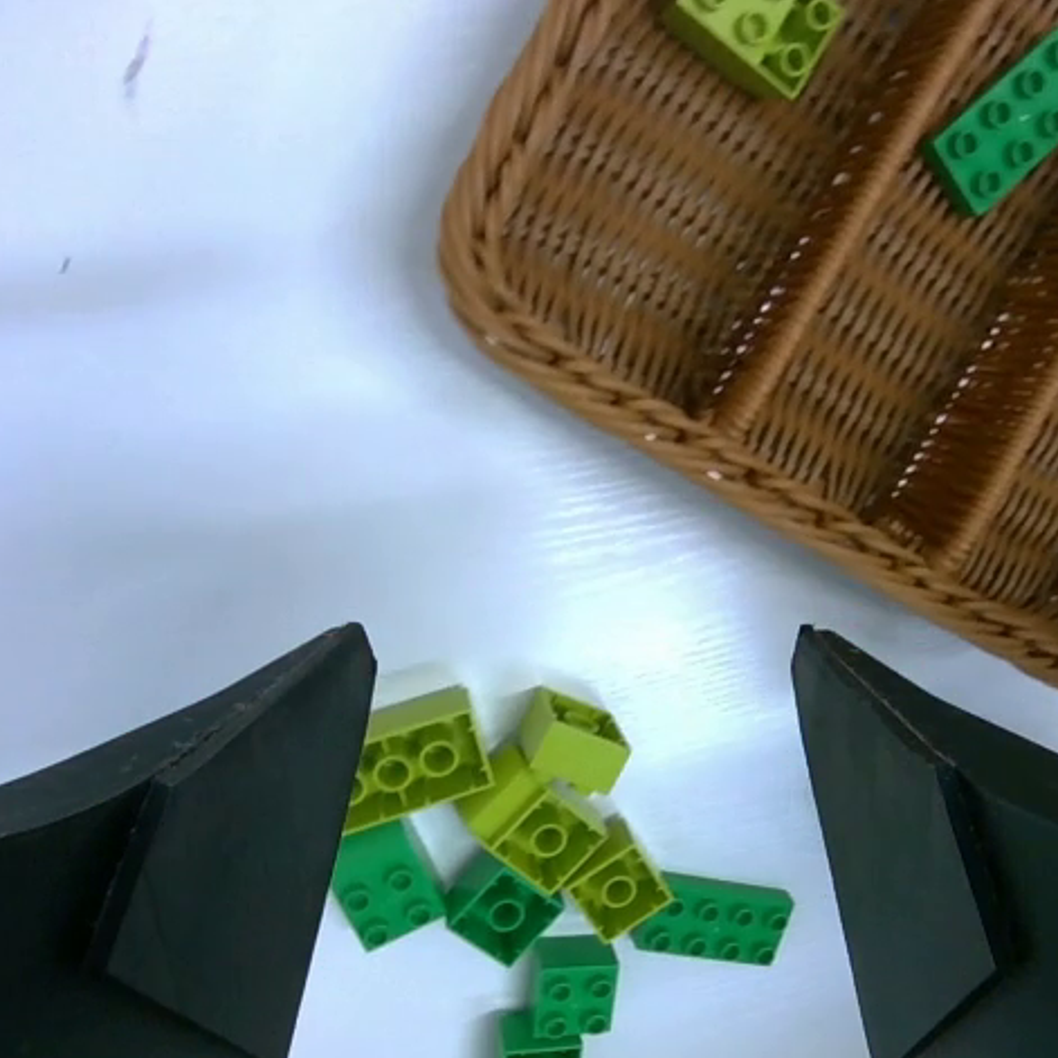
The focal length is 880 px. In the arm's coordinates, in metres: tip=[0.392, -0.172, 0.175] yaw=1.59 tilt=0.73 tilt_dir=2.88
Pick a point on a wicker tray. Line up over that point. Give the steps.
Wicker tray: pixel (922, 371)
Where the gripper would land: (481, 510)
Gap right in the image ≈ 0.164 m
Gap up in the image ≈ 0.048 m
Image right, in the arm's axes = (cos(yaw), sin(yaw)) = (cos(1.59), sin(1.59)) = (-0.019, 1.000)
Image up, in the arm's axes = (-sin(yaw), cos(yaw)) = (-1.000, -0.019)
Move = gap right × image right + gap up × image up = 0.164 × (-0.019, 1.000) + 0.048 × (-1.000, -0.019) = (-0.051, 0.163) m
Target = tip + move = (0.392, -0.172) + (-0.051, 0.163) = (0.341, -0.009) m
Length of the move = √((-0.051)² + 0.163²) = 0.171 m
Lined up to begin with (within 0.02 m)? 0.171 ≥ 0.02, so no
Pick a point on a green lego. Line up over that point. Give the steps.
Green lego: pixel (1047, 95)
Where the gripper would land: (481, 510)
Gap right in the image ≈ 0.197 m
Gap up in the image ≈ 0.142 m
Image right, in the arm's axes = (cos(yaw), sin(yaw)) = (cos(1.59), sin(1.59)) = (-0.019, 1.000)
Image up, in the arm's axes = (-sin(yaw), cos(yaw)) = (-1.000, -0.019)
Move = gap right × image right + gap up × image up = 0.197 × (-0.019, 1.000) + 0.142 × (-1.000, -0.019) = (-0.146, 0.194) m
Target = tip + move = (0.392, -0.172) + (-0.146, 0.194) = (0.246, 0.022) m
Length of the move = √((-0.146)² + 0.194²) = 0.243 m
Lined up to begin with (within 0.02 m)? 0.243 ≥ 0.02, so no
